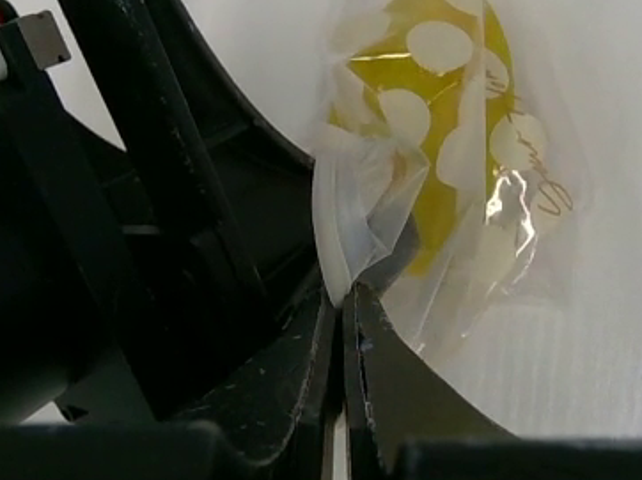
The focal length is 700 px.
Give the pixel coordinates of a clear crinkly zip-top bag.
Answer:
(447, 123)

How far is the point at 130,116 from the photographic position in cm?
12.6

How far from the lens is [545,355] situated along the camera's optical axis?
0.746 ft

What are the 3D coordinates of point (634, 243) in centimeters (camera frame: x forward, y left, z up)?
(22.5, -10.4, -0.1)

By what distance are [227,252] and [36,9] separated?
0.25 meters

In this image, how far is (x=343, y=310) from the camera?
12.9cm

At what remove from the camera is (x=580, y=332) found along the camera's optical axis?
225 mm

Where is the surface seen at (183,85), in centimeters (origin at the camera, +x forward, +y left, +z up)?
(13.3, 2.6, 3.0)

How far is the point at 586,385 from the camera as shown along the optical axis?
0.728 feet

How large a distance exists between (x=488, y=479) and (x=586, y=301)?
0.21 metres

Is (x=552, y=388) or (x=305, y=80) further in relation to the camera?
(x=305, y=80)

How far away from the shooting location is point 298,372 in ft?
0.32

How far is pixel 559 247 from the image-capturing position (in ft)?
0.76

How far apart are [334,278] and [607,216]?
0.13 metres

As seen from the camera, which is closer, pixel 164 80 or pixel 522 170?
pixel 164 80

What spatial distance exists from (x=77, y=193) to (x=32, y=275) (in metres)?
0.02

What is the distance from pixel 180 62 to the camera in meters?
0.13

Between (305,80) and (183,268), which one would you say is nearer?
(183,268)
